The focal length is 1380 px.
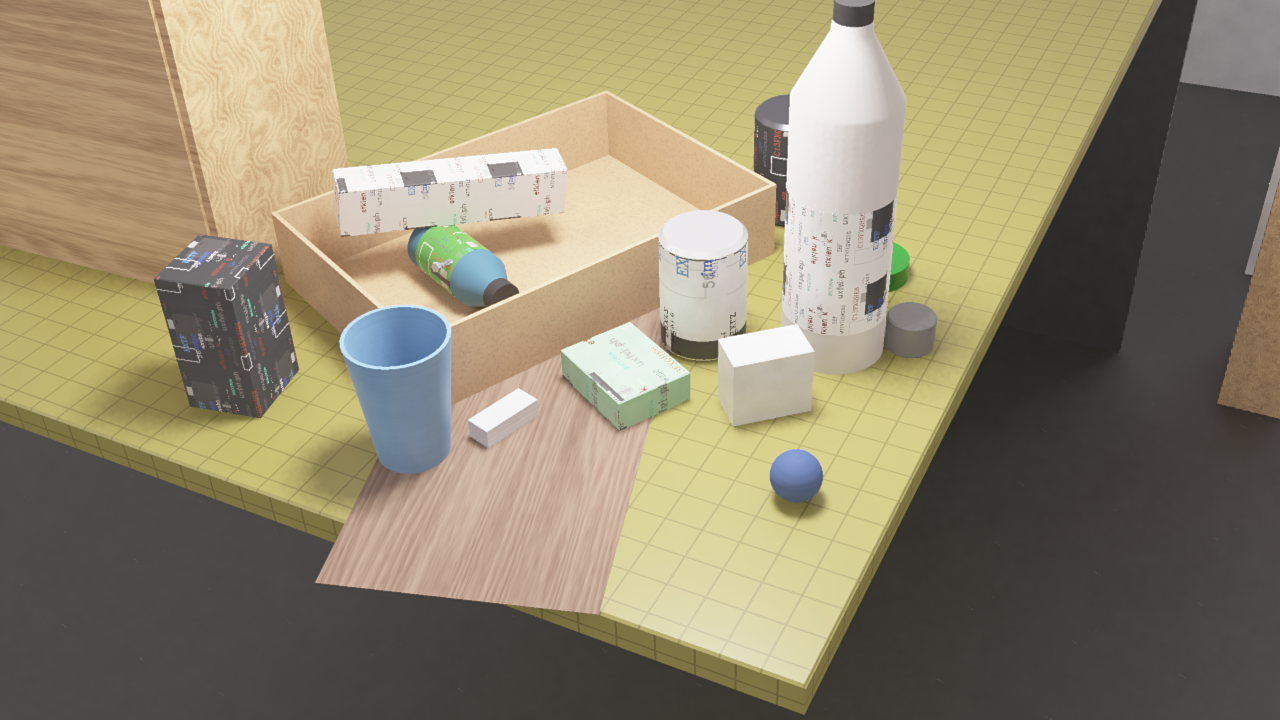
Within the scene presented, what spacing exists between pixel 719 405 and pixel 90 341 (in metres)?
0.565

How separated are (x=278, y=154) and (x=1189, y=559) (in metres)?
1.616

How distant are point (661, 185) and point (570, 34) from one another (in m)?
0.412

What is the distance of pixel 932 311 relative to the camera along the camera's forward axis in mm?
1170

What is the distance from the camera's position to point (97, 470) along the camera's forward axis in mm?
2468

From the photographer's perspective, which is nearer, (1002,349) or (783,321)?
(783,321)

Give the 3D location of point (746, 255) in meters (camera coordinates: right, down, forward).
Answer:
(0.088, -0.086, 1.136)

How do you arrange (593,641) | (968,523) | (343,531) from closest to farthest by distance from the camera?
(343,531) < (593,641) < (968,523)

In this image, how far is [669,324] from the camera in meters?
1.164

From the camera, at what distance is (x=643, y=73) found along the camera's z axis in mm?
1636

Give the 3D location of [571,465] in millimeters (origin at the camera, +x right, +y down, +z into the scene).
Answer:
(-53, 82, 1071)

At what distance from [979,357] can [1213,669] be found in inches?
43.35

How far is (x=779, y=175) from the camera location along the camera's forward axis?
4.300 ft

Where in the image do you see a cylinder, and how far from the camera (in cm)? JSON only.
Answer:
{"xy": [910, 330], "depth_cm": 115.1}

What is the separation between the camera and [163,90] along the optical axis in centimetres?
114.8

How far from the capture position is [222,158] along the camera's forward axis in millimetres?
1210

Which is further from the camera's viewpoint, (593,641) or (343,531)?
(593,641)

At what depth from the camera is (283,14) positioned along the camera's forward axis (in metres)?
1.243
